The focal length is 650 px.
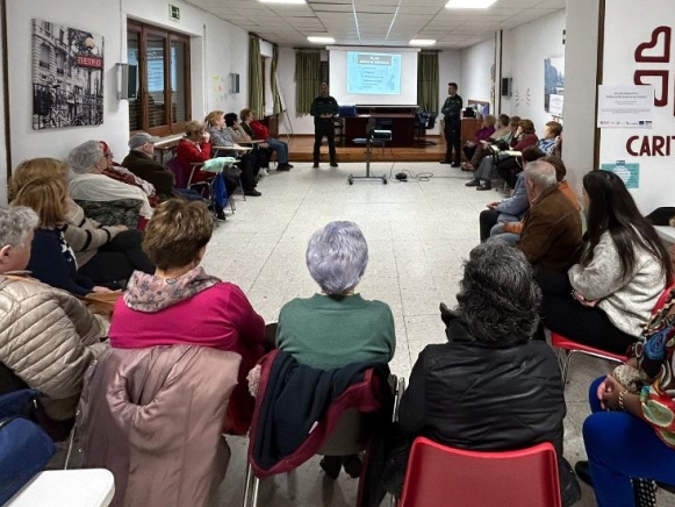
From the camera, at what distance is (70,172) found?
179 inches

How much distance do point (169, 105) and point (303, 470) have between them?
7.33 meters

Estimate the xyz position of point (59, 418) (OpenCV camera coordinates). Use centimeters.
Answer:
(-86, 51, 202)

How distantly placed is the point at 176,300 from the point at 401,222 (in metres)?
5.27

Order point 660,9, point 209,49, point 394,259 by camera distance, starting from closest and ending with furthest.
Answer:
point 660,9 < point 394,259 < point 209,49

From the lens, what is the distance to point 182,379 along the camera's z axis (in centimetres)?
177

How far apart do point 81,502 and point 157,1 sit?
296 inches

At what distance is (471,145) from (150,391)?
402 inches

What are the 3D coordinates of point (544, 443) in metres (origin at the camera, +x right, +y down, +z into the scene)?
(0.48, 0.44, 1.48)

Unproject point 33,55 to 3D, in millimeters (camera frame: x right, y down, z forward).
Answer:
(-2166, -1411, 4668)

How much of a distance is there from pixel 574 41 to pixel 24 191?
11.0 feet

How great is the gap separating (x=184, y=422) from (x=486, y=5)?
8509 millimetres

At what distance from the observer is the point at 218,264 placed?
533 cm

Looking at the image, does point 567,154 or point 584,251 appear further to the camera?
point 567,154

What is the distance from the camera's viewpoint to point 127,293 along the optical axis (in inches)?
77.9

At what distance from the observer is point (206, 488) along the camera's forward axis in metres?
1.78

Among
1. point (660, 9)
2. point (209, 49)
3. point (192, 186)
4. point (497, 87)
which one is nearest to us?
point (660, 9)

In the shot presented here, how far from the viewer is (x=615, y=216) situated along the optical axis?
106 inches

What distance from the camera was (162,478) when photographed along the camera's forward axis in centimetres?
175

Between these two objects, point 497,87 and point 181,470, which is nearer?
point 181,470

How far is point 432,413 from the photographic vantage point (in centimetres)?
160

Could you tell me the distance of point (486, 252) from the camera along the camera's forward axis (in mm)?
1774

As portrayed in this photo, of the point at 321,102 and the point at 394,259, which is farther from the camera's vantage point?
the point at 321,102
